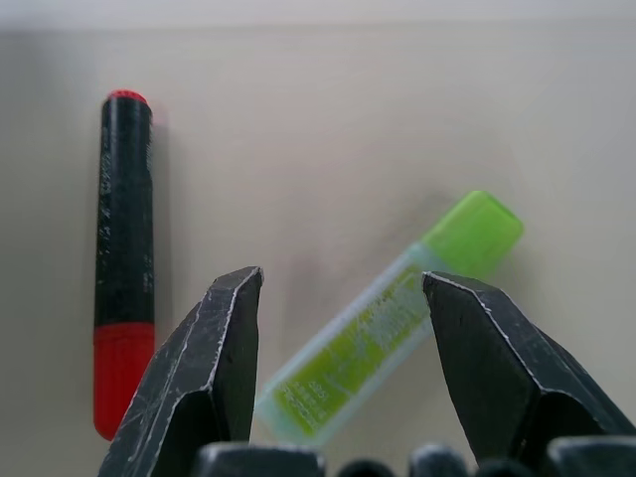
Input: Is the surface at x=540, y=333 in front of the surface at x=276, y=382, as seen from the camera? Reply YES or NO.
Output: YES.
Input: Let me check the distance from the highlighter at x=388, y=337 to the surface at x=276, y=382. Use centimetres. Digits only.
Output: 3.8
Input: If I'm looking through this camera, how far away is the surface at x=182, y=348 (centimetres)? Digits only.
Output: 6.5
Input: i need the depth for the highlighter at x=388, y=337
Use centimetres. Digits only.
Output: 12.8
Input: nearer the camera? the surface at x=479, y=337 or the surface at x=106, y=397
Output: surface at x=479, y=337
Input: How distant is the surface at x=182, y=348 from the surface at x=106, y=397 (centimetres)? Digits only.
Output: 7.0
Input: depth of the surface at x=334, y=325
Use centimetres. Digits only.
Output: 13.0
Input: How far is the surface at x=123, y=266 from where the picture was taken (centimetres)? Digits only.
Output: 12.9
